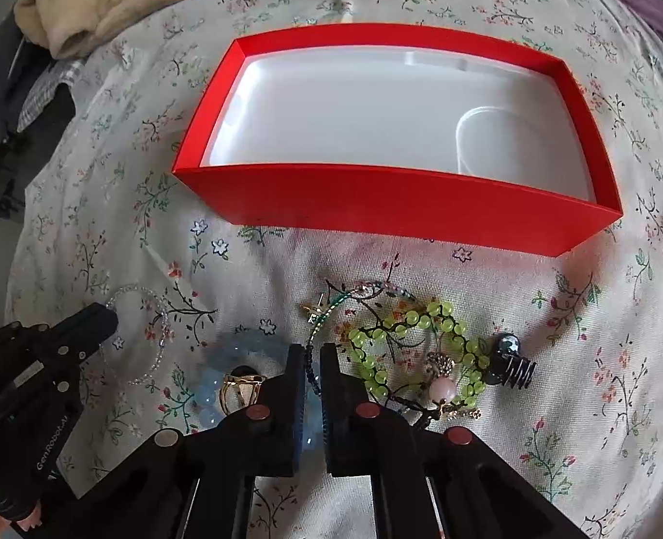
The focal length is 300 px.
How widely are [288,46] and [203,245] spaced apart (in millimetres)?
130

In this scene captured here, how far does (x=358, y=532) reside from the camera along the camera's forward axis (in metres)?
0.114

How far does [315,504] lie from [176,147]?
0.244 m

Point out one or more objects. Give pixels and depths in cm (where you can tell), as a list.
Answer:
- dark beaded strand [312,362]
- red box [400,202]: 11.4 cm

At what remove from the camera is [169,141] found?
0.608 ft

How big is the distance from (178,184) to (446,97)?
17.0 centimetres

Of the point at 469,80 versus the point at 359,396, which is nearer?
the point at 359,396

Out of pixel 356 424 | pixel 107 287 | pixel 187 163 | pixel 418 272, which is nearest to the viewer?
pixel 356 424

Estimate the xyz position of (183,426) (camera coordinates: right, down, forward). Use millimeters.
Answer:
(-90, 95, 148)

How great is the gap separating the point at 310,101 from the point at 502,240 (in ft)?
0.382

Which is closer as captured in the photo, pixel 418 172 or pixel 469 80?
pixel 418 172

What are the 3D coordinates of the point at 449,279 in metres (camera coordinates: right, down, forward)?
(0.058, 0.005, 0.138)

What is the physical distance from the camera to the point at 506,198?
0.093 meters

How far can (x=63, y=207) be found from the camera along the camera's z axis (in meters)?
0.230

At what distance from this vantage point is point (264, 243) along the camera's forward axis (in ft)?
0.522

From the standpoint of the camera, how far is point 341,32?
12.6cm

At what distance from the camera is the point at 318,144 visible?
128 millimetres

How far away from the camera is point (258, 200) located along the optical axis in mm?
130
